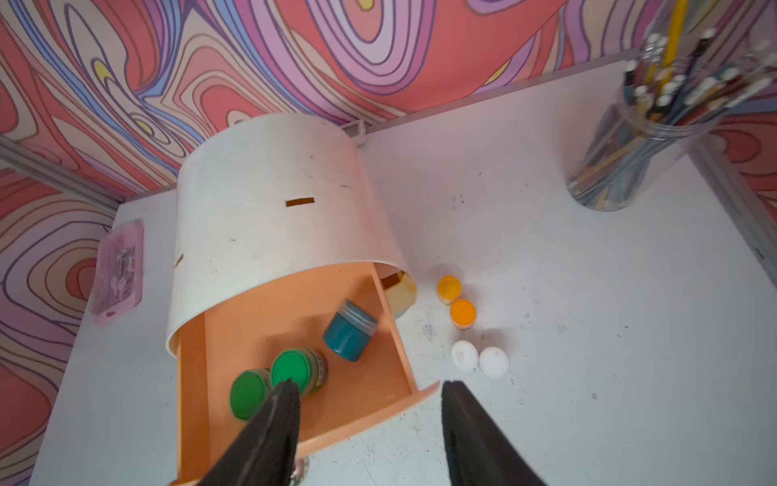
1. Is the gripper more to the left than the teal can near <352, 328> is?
nope
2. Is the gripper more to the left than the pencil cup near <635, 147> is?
yep
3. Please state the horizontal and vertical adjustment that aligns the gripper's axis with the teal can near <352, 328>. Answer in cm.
left by 2.0 centimeters, down by 7.3 centimeters
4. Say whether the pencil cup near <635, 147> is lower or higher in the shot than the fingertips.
higher
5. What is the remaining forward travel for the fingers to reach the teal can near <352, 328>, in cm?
about 11.0 centimeters
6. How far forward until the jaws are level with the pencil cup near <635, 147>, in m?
about 0.232 meters
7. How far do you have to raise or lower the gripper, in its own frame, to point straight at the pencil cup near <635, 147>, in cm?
up by 4.4 centimeters
